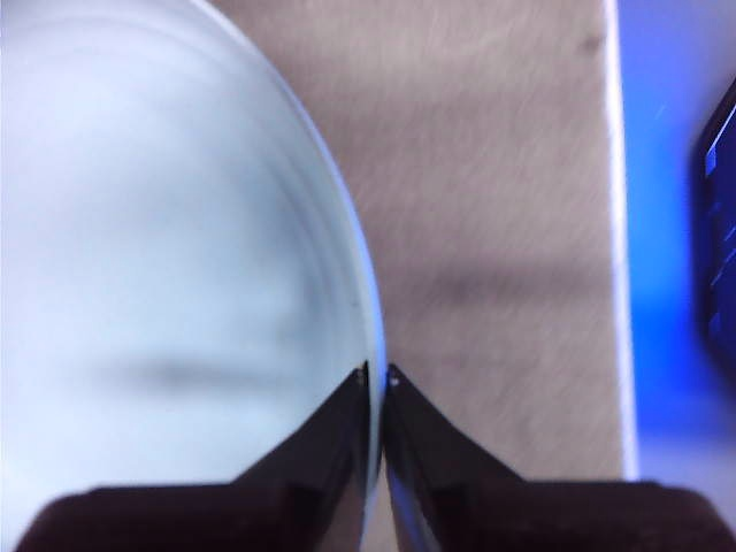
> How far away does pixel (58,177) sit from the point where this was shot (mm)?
around 177 millimetres
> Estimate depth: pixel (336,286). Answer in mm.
around 172 millimetres
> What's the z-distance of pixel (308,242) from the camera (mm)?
around 174 millimetres
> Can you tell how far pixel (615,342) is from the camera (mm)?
around 243 millimetres
